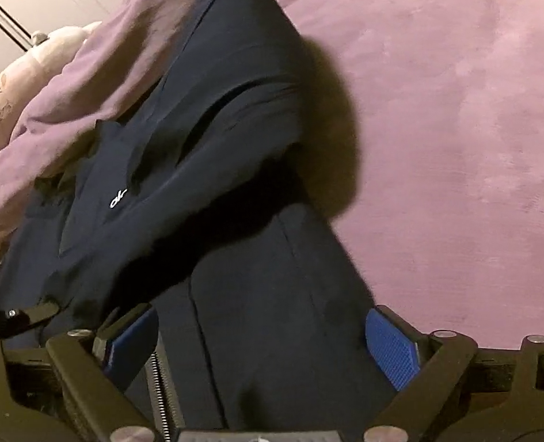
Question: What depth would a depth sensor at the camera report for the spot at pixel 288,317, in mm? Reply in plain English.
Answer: The depth at the spot at pixel 288,317 is 188 millimeters.

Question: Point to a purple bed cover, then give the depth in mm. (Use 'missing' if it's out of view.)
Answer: 513,120, 183 millimeters

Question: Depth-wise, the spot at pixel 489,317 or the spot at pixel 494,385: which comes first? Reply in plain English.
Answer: Between the spot at pixel 489,317 and the spot at pixel 494,385, the lens is nearest to the spot at pixel 494,385.

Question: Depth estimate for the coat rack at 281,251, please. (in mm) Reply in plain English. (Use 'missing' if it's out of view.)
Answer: missing

